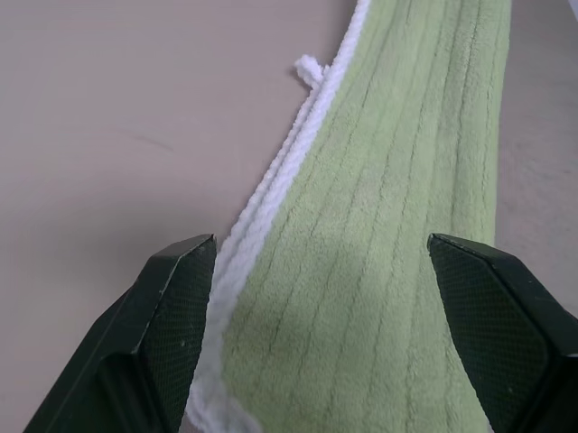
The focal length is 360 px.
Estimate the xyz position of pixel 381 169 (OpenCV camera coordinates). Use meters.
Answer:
(0.048, -0.025, 0.185)

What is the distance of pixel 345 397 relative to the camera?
12.1cm

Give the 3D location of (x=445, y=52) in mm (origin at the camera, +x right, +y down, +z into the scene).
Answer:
(108, -114, 243)

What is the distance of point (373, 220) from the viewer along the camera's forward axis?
0.17 metres

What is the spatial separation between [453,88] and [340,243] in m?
0.15

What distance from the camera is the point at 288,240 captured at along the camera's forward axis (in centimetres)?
15.2

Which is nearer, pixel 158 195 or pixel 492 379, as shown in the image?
pixel 492 379

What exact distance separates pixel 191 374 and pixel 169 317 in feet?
0.06

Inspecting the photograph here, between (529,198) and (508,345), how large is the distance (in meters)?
0.17

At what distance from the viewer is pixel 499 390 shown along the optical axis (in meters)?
0.07

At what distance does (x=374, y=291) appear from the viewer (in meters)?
0.14

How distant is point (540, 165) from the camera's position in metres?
0.22

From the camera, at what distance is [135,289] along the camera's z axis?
68 mm

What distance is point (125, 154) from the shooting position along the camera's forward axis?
188mm

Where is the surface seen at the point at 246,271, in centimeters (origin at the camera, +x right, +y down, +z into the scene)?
(-1.7, 2.1, 14.2)

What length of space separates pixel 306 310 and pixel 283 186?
0.06 m

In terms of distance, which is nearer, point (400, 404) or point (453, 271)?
point (453, 271)

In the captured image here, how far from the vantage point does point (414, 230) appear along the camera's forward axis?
0.17 meters

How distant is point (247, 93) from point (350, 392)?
18.1cm

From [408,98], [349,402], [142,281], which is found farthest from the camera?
[408,98]

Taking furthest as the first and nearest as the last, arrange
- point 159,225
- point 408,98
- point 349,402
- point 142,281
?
point 408,98
point 159,225
point 349,402
point 142,281

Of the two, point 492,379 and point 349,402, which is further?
point 349,402

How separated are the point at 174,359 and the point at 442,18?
29.1 cm
